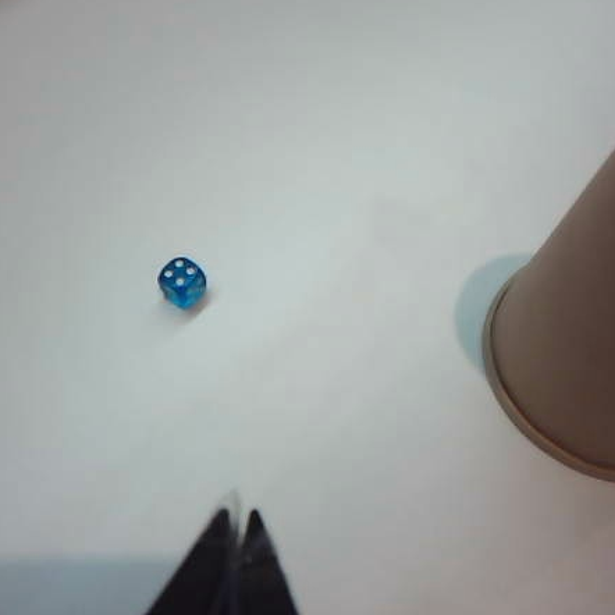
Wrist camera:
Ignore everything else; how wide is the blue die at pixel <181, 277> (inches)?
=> 0.6 in
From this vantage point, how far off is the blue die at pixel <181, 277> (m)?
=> 0.200 m
